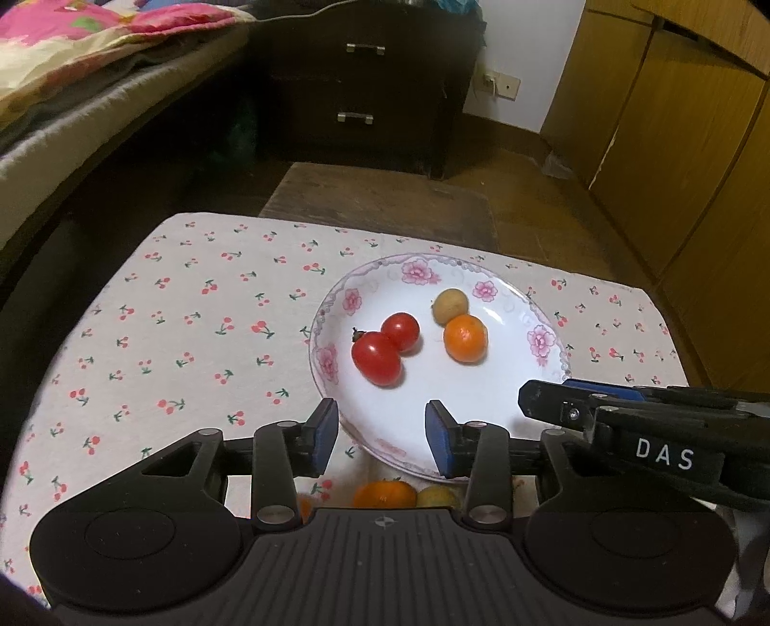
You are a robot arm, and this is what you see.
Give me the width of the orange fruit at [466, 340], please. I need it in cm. 3.3 cm, roughly.
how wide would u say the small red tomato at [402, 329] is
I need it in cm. Roughly 2.3 cm.
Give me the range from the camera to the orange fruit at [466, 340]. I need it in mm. Roughly 252 mm from the viewpoint.
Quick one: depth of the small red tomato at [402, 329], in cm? 24.8 cm from the camera.
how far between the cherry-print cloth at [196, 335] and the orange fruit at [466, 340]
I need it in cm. That's roughly 20.2 cm.
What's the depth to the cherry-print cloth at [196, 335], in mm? Somewhere near 250 mm.
